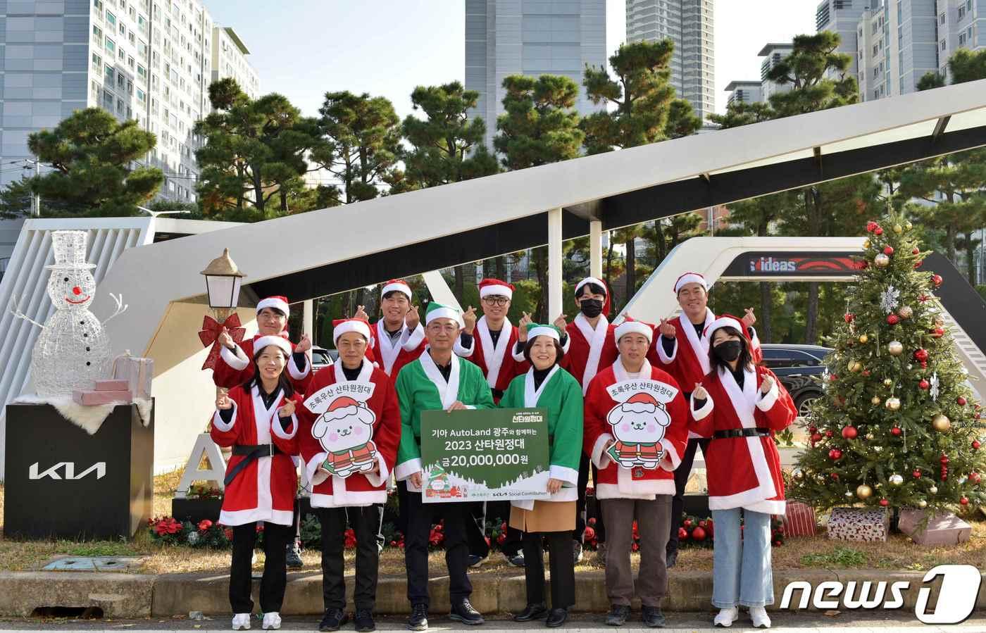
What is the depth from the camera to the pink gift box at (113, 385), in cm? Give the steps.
Opposite edges: (94, 386), (129, 385)
True size across the line of sight: about 27.2 cm
Apparent size = sqrt((129 - 94)^2 + (386 - 385)^2) = 35 px
Focal length: about 850 px
Depth = focal length * true size / apparent size = 850 * 27.2 / 35 = 660.6 cm
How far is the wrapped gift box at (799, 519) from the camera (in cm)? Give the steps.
Opposite edges: (796, 501), (796, 538)
True size across the line of sight: about 29.8 cm
Apparent size = 538 - 501 = 37 px
Depth = focal length * true size / apparent size = 850 * 29.8 / 37 = 684.6 cm
